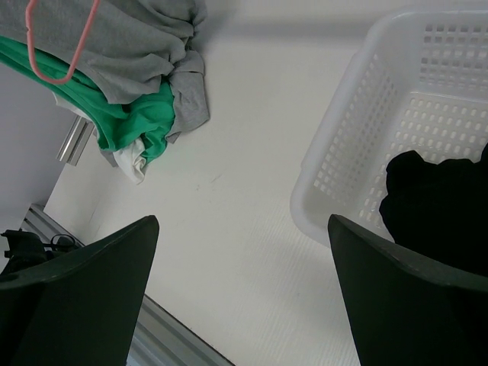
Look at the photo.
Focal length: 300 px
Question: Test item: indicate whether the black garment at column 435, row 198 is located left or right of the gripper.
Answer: right

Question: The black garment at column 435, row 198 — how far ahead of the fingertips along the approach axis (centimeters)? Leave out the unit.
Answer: 8.1

